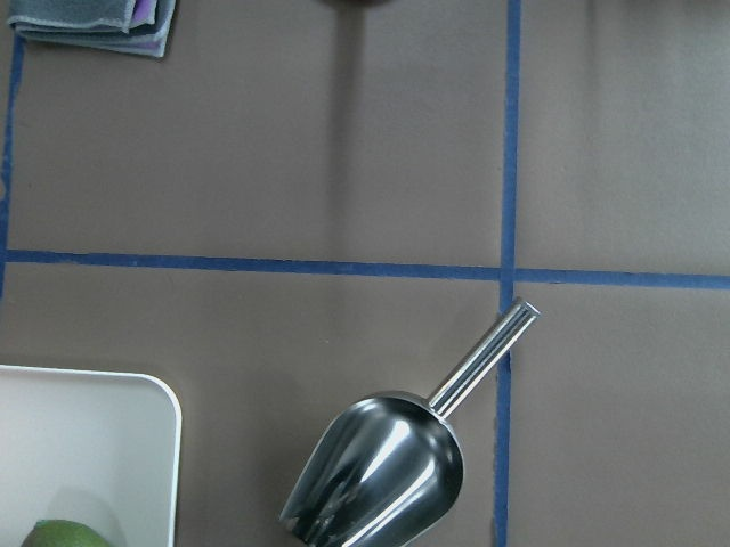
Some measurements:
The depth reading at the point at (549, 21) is 40.7 cm.
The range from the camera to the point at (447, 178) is 40.6 cm.
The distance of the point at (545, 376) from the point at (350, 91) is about 26.5 cm.
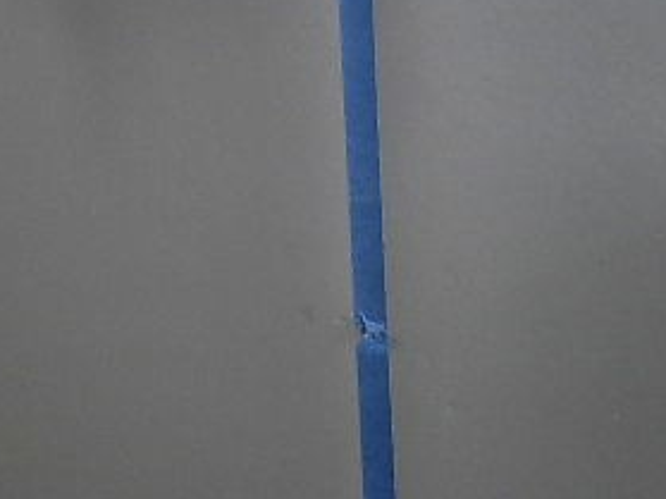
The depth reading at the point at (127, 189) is 32.5 cm.
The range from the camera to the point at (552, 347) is 34.6 cm.
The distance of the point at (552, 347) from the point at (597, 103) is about 7.5 cm.
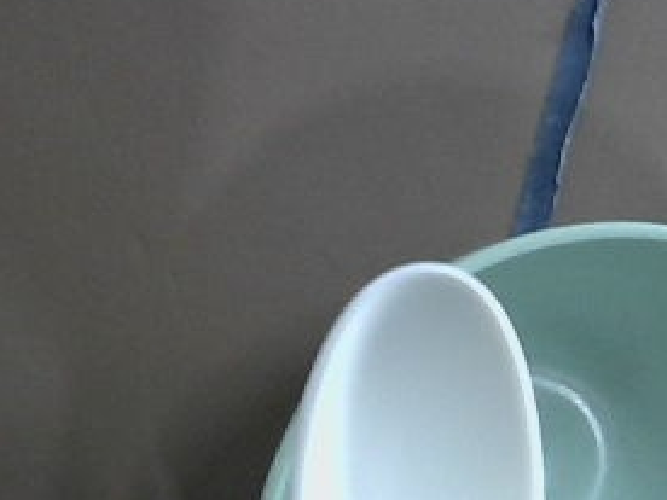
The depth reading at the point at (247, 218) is 25.8 cm.
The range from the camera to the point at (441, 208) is 26.4 cm.
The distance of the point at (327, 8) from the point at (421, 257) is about 6.1 cm.
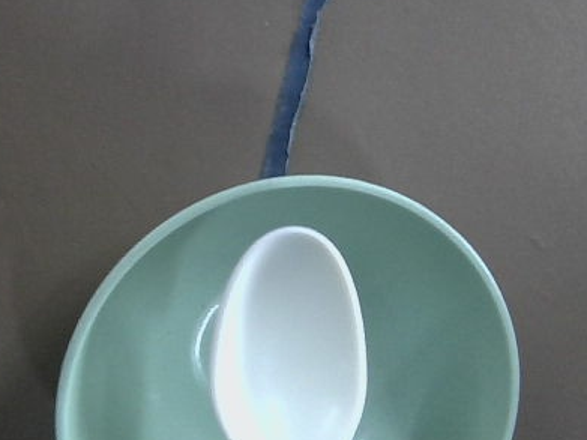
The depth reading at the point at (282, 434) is 14.5 cm.
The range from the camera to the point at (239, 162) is 23.1 cm.
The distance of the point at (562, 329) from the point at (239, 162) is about 13.8 cm.
